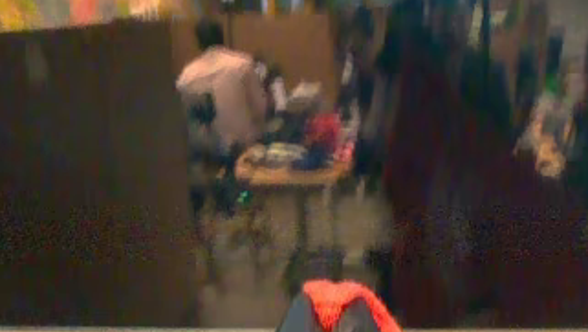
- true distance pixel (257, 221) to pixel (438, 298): 23.6 centimetres
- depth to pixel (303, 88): 68.6 centimetres
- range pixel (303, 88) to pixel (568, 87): 29.5 centimetres
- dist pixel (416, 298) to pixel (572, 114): 27.9 centimetres
